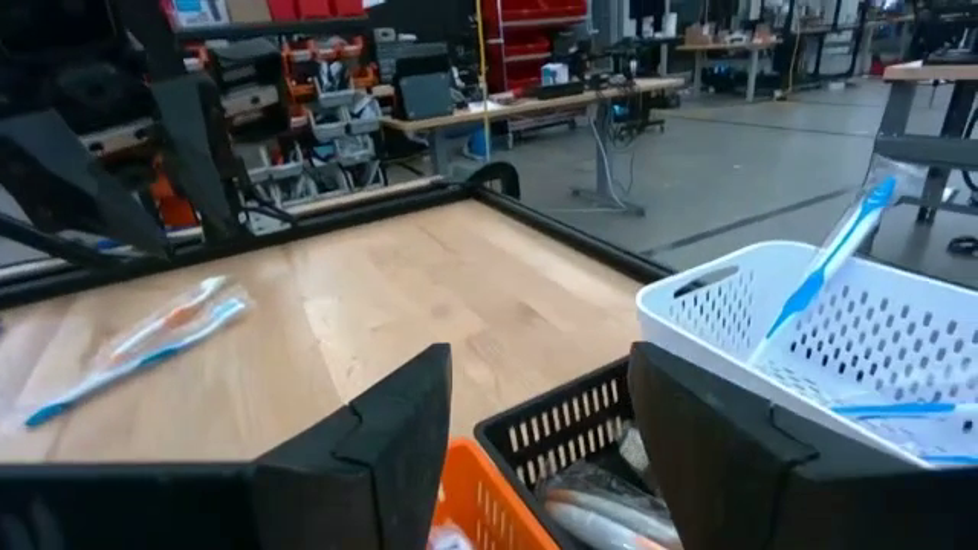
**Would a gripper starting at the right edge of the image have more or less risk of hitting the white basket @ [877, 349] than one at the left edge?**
more

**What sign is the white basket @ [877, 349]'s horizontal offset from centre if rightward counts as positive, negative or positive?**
positive

